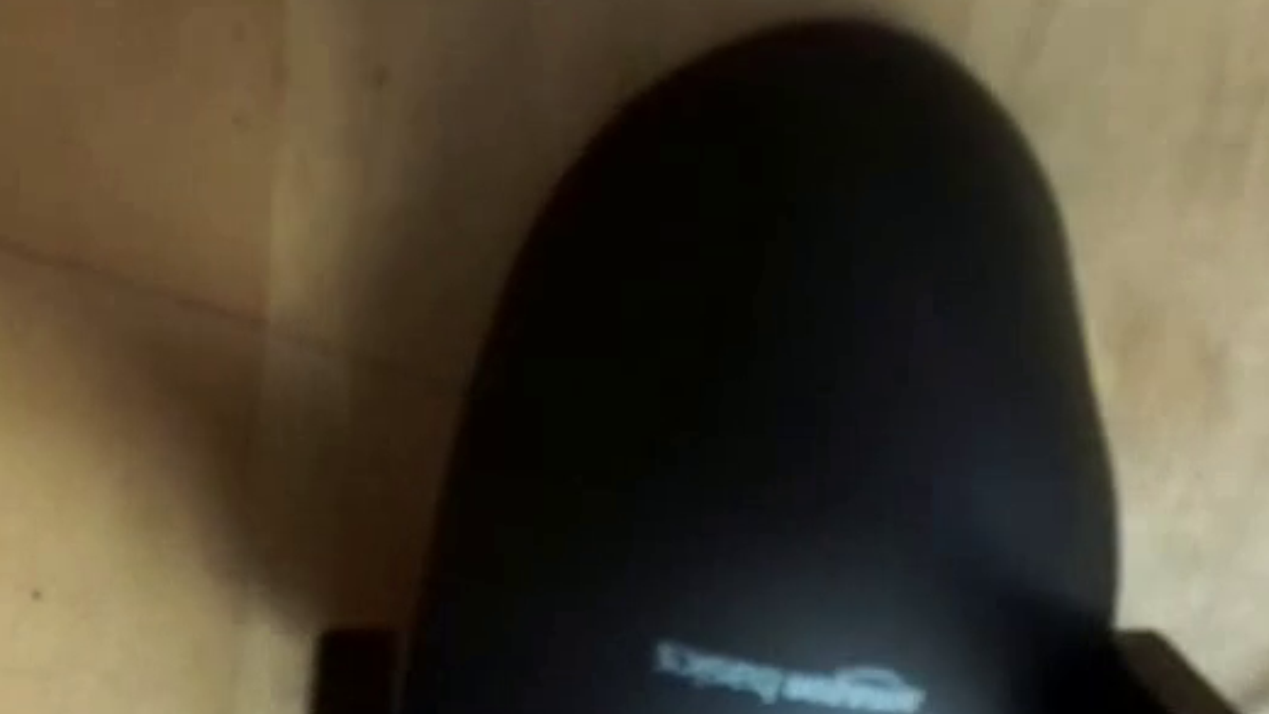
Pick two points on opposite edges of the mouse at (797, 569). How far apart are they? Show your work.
Physical size ≈ 5.7 cm
Edge pixels: (442, 489), (1107, 639)
Size in pixels = √((1107 - 442)² + (639 - 489)²) = 682 px
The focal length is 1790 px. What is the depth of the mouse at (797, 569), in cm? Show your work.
Depth = focal length × physical size / size in pixels = 1790 × 5.7 / 682 = 15.0 cm
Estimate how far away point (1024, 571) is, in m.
0.14
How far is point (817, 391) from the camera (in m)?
0.14
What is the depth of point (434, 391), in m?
0.17
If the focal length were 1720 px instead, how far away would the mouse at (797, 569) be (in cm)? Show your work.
Depth = focal length × physical size / size in pixels = 1720 × 5.7 / 682 = 14.4 cm
